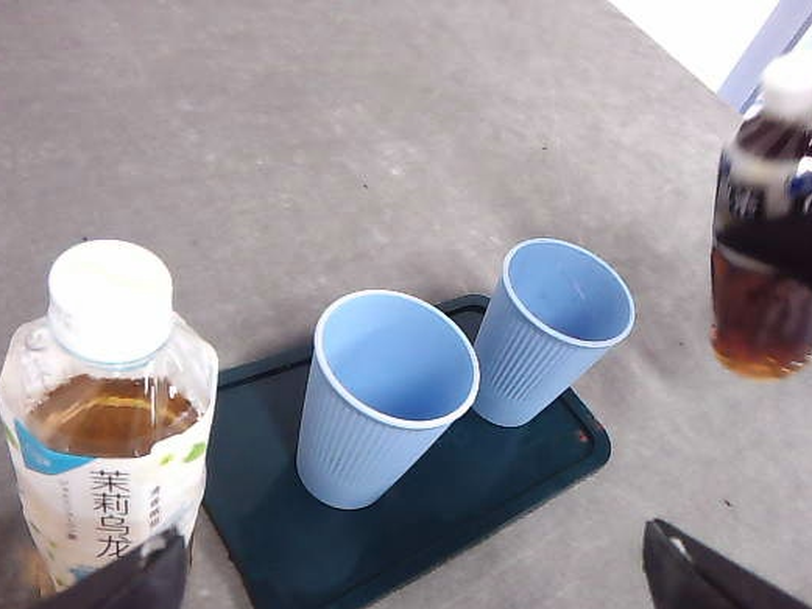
Projected onto the approach axis, the distance from the fingertips to the bottle at (105, 390) comes to 0.081 meters.
Measured sideways from the fingers, the position of the tray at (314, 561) is 0.056 meters to the left.
To reach the bottle at (105, 390), the hand has to go left.
From the lens, the tray is about 0.379 meters away.
